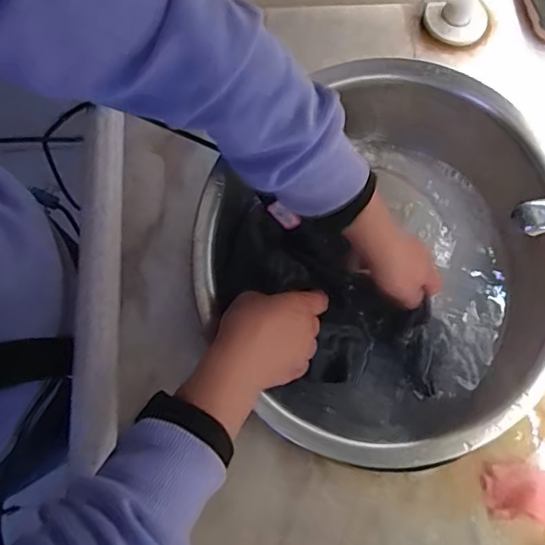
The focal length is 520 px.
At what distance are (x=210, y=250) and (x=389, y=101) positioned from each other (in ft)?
0.762

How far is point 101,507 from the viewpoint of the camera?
0.289 m

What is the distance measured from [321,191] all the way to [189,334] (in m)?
0.220

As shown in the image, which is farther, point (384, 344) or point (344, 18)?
point (344, 18)

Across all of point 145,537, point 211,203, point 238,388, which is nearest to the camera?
point 145,537

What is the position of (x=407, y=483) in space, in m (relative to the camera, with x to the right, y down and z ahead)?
(0.122, 0.187, 0.482)

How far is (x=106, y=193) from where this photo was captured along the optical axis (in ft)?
1.528

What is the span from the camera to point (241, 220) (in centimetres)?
52.0

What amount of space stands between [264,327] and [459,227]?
0.290 m

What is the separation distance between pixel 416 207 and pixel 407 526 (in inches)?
12.25

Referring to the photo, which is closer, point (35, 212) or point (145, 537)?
point (145, 537)

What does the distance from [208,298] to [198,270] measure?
28mm

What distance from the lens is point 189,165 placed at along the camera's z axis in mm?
559

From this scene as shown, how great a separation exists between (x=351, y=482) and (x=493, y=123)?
0.360m

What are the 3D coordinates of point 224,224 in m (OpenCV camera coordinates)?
(-0.047, -0.049, 0.518)

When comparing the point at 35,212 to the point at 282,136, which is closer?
the point at 282,136

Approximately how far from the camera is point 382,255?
1.369 ft

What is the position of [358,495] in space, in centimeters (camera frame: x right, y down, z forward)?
(7.7, 19.5, 48.0)

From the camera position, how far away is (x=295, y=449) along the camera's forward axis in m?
0.492

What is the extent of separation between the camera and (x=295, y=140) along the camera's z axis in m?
0.333

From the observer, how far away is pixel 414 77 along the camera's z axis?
46.9 centimetres

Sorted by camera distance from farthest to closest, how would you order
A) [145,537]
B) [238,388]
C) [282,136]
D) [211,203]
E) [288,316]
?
[211,203], [288,316], [238,388], [282,136], [145,537]

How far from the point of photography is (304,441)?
476 mm
